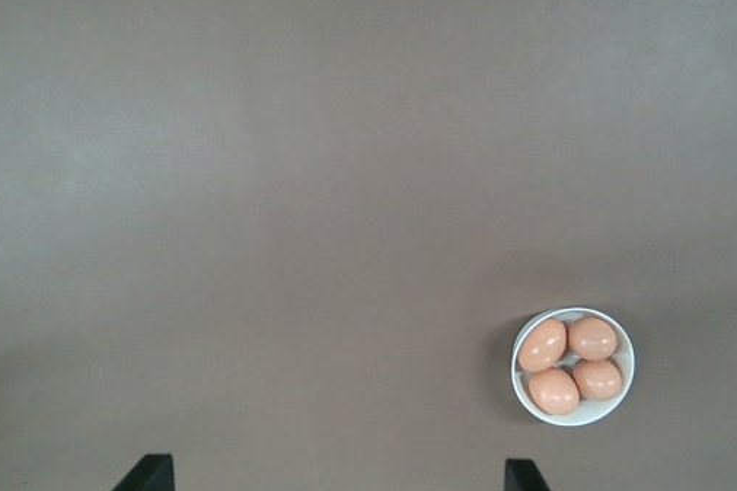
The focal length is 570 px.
Prompt: Quick check: the brown egg at (599, 379) wider than 20 millimetres?
Response: yep

